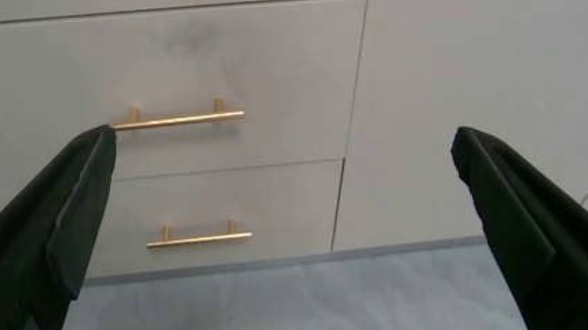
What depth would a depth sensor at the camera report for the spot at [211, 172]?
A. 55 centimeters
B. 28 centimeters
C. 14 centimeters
A. 55 centimeters
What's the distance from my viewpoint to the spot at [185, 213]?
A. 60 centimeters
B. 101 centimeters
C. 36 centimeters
A. 60 centimeters
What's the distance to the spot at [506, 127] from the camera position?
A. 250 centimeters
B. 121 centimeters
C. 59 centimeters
C. 59 centimeters
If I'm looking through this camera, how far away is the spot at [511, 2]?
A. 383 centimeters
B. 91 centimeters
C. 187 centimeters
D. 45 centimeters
D. 45 centimeters
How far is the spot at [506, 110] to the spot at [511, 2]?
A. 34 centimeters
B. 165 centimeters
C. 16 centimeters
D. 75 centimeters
C. 16 centimeters
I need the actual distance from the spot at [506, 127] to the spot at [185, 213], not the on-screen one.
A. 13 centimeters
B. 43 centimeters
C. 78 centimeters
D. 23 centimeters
B. 43 centimeters
